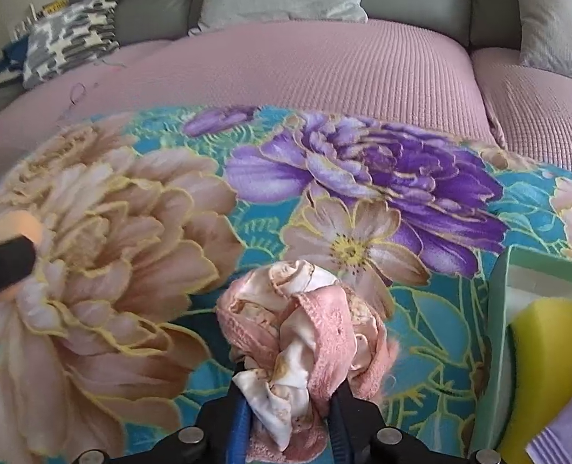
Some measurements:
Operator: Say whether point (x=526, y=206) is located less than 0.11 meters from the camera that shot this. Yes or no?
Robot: no
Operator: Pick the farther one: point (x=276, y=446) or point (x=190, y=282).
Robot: point (x=190, y=282)
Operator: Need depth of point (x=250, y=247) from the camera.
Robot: 0.193 meters
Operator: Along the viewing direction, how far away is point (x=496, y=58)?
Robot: 0.515 meters
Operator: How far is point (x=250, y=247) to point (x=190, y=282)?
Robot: 0.040 meters
